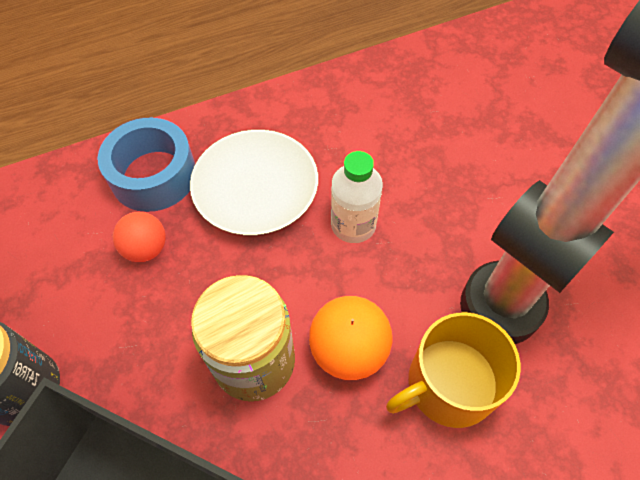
(1) How far is the bottle @ column 355, row 198 from the mug @ column 460, row 371?
Options: 38 cm | 21 cm
Solution: 21 cm
(2) Is distance camera to the ball @ column 139, row 237 smaller than 40 cm?
Options: No | Yes
Solution: No
(3) Can you tell how far the bottle @ column 355, row 198 is from the camera?
Options: 34 cm | 58 cm | 100 cm
Solution: 58 cm
